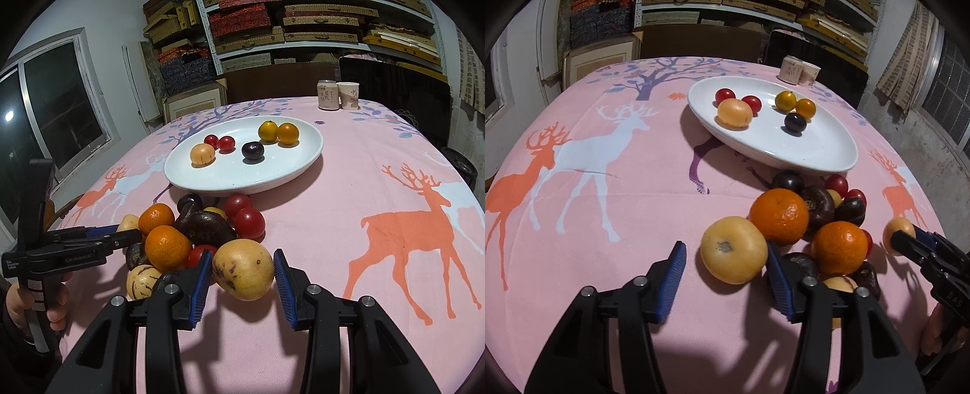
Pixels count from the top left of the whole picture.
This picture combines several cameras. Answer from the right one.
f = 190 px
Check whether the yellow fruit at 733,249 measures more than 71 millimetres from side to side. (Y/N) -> N
